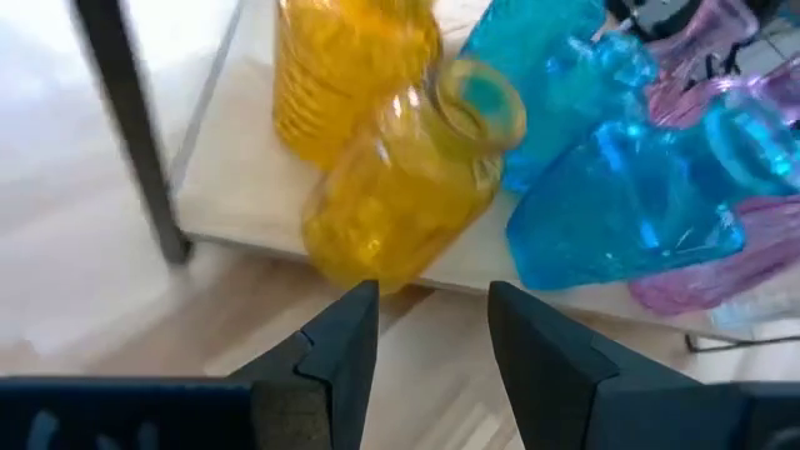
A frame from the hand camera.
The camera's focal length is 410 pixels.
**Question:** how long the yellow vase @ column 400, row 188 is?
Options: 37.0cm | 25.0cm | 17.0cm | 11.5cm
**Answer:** 11.5cm

